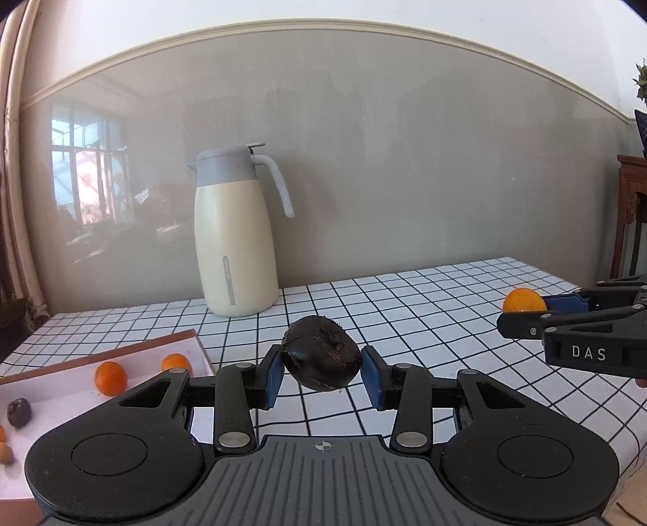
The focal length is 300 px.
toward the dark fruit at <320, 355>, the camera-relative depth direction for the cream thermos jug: closer
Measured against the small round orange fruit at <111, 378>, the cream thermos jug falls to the right in the image.
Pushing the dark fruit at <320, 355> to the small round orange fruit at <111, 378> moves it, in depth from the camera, farther
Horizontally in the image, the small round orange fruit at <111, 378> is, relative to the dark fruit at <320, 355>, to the left.
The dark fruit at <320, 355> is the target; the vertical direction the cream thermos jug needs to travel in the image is down.
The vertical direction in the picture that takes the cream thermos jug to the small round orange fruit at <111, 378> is down.
